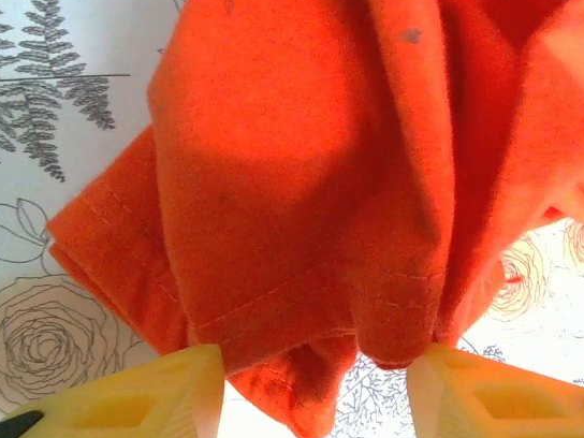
In this picture, how far from the camera is the surface at x=188, y=337? Measure in cm. Tell me briefly. Answer: The surface at x=188, y=337 sits about 10.1 centimeters away.
How far is the orange t-shirt at x=315, y=164 away from the surface at x=335, y=90? Measure in cm. Tell me briefly. Answer: Close to 1.5 centimeters.
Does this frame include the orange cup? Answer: no
Estimate the distance between the camera and the surface at x=509, y=89. Measure in cm. Tell me briefly. Answer: Estimated at 7.8 centimeters.
